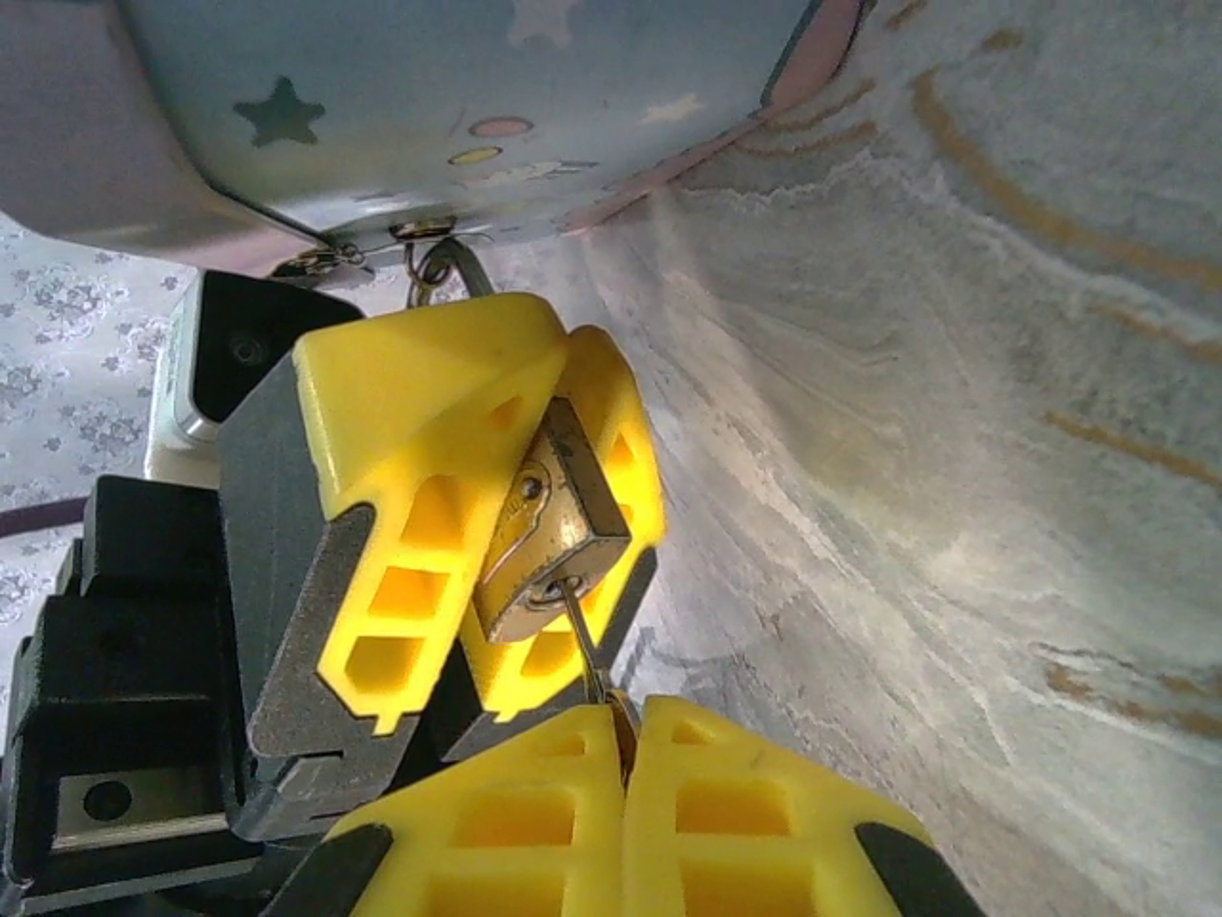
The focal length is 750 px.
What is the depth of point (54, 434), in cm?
63.0
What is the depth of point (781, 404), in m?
0.104
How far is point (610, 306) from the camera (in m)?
0.202
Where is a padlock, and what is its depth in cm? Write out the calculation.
Location: (554, 526)
Edges: (503, 510), (617, 559)
Size in the image = sqrt((617 - 503)^2 + (559 - 510)^2) = 124 px
Real size ≈ 1.7 cm
Distance = focal length * real size / size in the image = 750 * 1.7 / 124 = 10.3 cm
